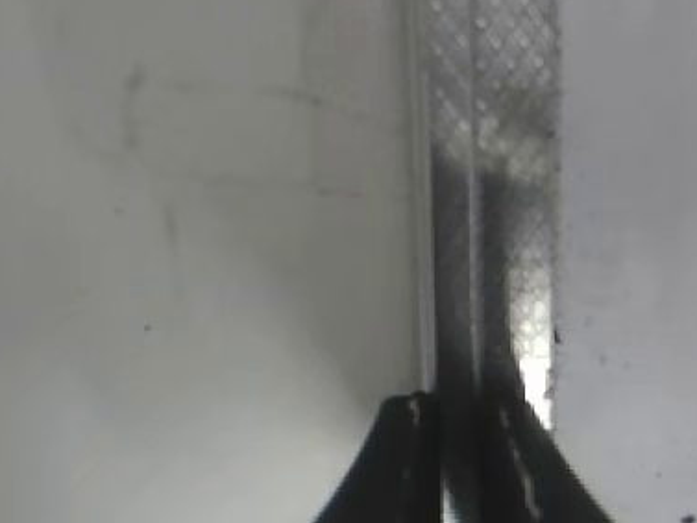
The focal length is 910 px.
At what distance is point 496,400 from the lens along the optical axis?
0.377ft

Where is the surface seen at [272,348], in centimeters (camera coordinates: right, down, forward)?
(-1.0, 1.1, 12.0)

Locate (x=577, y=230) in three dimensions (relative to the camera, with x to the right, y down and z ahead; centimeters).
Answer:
(2.8, -0.4, 11.0)

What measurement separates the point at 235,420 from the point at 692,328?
0.201 feet

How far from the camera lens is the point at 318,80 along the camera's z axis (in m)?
0.106

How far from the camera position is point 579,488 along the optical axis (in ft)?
0.303

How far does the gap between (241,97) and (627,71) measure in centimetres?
4.6

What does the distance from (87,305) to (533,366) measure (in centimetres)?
5.7

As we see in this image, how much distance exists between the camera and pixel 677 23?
105 mm

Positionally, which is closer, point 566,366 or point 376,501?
point 376,501

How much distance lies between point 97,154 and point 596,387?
0.227 ft

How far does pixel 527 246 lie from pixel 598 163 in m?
0.013

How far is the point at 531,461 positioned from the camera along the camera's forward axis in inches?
3.83

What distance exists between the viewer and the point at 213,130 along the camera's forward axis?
0.111 meters

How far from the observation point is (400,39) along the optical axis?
104 mm

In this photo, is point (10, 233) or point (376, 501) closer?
point (376, 501)

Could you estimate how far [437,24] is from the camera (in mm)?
102

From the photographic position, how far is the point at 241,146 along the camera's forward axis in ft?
0.366

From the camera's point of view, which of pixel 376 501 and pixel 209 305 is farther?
pixel 209 305

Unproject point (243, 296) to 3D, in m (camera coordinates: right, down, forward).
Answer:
(-0.013, 0.004, 0.118)
